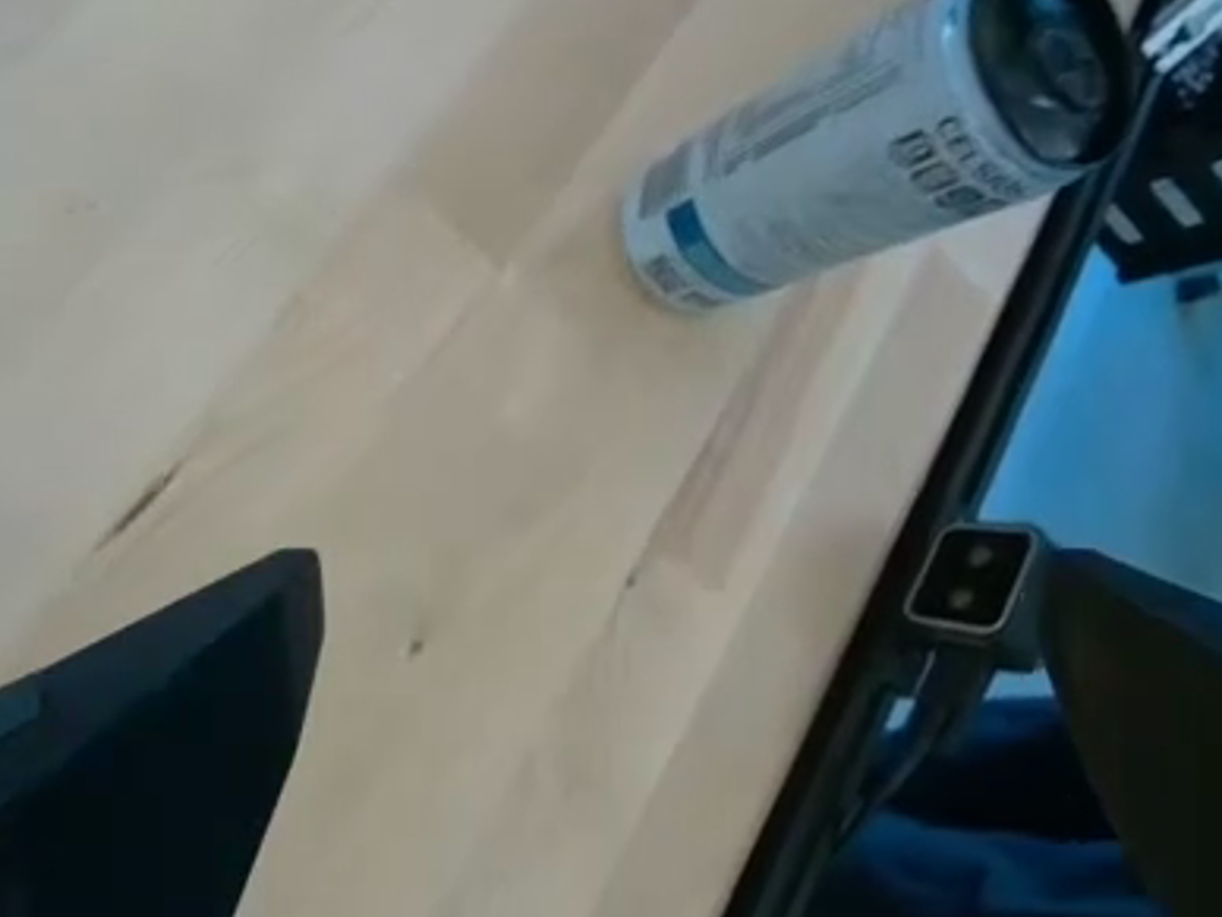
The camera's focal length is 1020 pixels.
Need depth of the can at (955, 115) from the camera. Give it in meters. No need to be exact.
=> 0.23
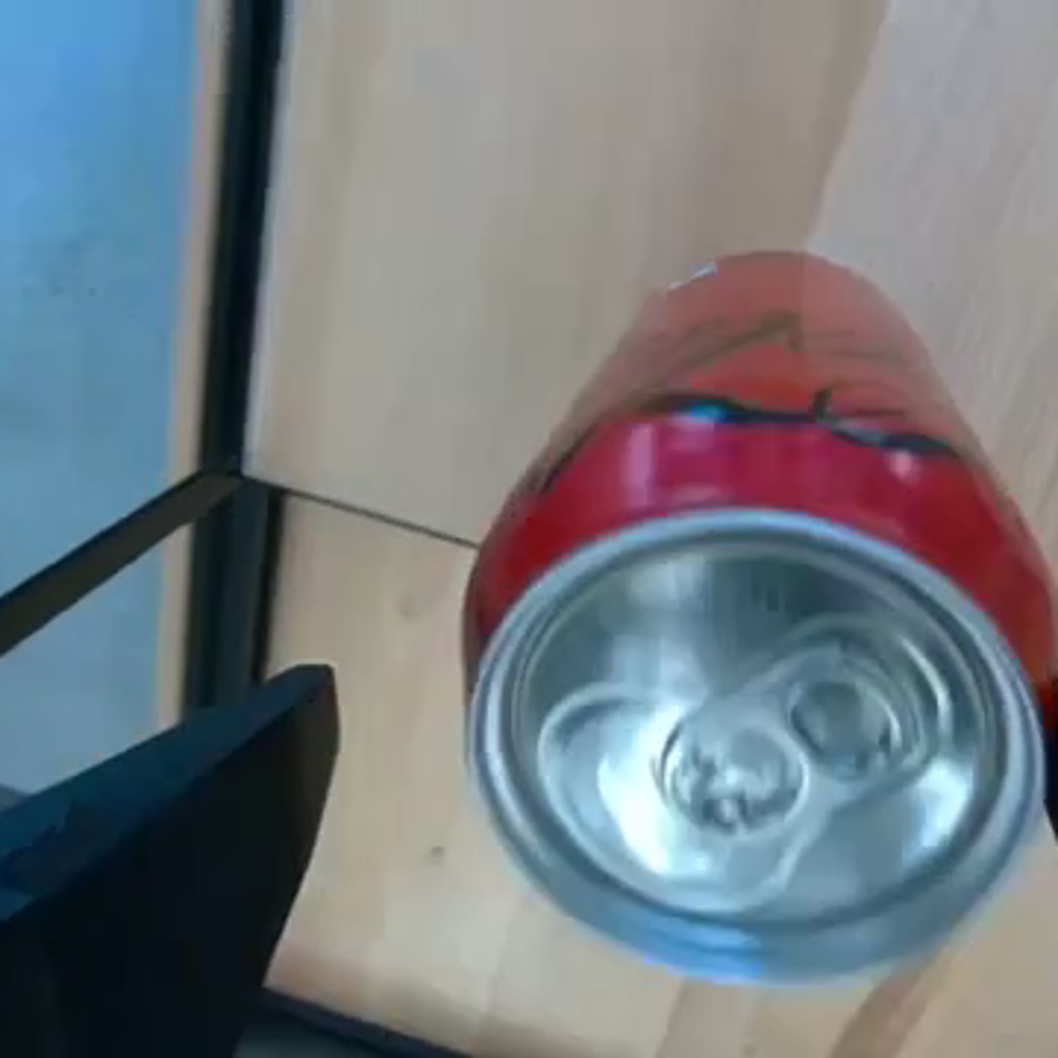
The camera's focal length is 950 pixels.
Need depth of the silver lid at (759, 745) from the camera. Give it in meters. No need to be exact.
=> 0.09
